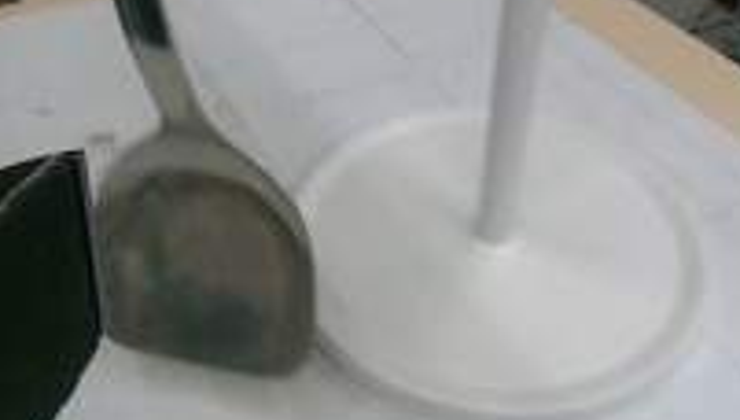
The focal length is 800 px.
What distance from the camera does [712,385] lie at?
0.35 meters

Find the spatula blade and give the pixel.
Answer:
[189, 248]

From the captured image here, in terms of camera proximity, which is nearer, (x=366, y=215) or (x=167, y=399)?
(x=167, y=399)

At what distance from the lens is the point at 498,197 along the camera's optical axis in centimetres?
37.8

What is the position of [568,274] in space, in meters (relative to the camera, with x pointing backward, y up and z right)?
(-0.382, -0.030, 0.095)

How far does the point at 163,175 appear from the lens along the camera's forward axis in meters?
0.28

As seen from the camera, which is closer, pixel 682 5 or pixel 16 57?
pixel 16 57

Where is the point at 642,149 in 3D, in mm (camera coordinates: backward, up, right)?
(-469, 36, 162)

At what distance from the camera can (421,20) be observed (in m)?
0.58

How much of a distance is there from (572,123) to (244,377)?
0.24m

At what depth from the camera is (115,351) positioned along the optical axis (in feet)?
1.19

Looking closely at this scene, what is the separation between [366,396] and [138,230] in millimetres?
123

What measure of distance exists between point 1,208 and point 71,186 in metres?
0.01

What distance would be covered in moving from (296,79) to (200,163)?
0.26m

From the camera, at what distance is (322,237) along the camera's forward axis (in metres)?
0.40

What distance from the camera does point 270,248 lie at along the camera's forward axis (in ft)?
0.94

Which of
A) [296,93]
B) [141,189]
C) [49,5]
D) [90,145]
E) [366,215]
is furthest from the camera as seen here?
[49,5]

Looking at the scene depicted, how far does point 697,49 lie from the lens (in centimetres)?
58.0
